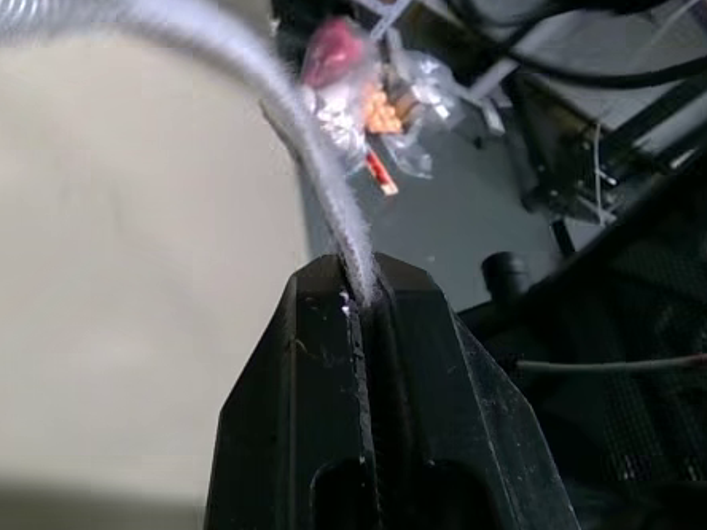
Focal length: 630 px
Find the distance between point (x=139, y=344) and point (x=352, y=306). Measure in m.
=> Around 0.082 m, point to point.
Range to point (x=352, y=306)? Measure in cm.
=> 7.8 cm or so.
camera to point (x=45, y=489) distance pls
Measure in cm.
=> I'd say 11.3 cm.
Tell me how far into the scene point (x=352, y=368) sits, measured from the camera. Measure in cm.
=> Maybe 6.8 cm.
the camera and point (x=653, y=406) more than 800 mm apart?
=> Nope.
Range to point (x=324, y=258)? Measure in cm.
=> 8.8 cm from the camera.
